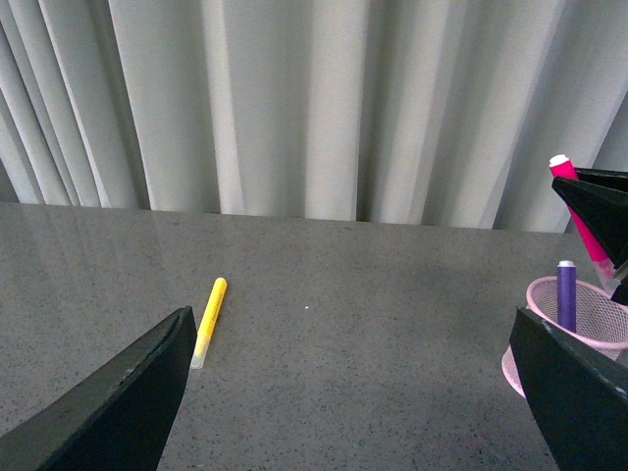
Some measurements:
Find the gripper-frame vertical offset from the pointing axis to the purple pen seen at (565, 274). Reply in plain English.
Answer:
The gripper should go 0.142 m down.
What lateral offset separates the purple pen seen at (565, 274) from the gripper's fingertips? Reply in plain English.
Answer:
0.230 m to the right, more or less.
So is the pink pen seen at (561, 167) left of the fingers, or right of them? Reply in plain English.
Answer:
Hmm, right.
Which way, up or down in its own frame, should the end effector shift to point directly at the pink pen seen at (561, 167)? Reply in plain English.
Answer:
It's down.
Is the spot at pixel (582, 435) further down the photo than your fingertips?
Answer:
Yes.
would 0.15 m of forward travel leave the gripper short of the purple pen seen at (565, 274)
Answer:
Yes
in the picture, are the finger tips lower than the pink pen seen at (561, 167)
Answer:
Yes.
